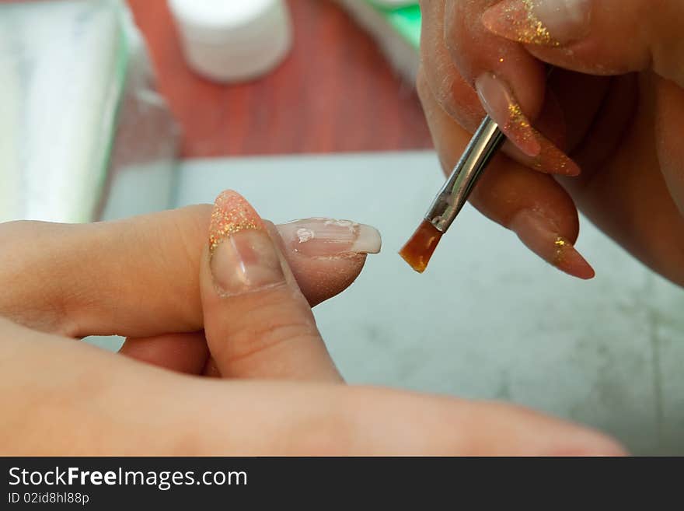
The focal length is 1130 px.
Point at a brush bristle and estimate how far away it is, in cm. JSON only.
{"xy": [421, 246], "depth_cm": 20.7}
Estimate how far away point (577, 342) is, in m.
0.24
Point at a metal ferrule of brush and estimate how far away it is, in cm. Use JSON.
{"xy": [465, 176], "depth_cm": 20.2}
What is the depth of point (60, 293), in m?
0.18
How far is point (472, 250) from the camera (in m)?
0.26
